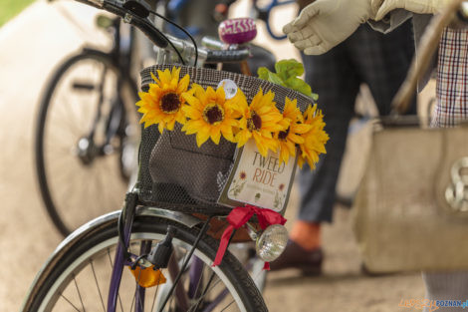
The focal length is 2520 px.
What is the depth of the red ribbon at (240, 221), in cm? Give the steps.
Edges: (212, 265), (286, 219)
Actual span: about 14.4 cm
Span in the image = sqrt((286 - 212)^2 + (265 - 219)^2) = 87 px
Depth = focal length * actual span / span in the image = 2520 * 14.4 / 87 = 417.1 cm
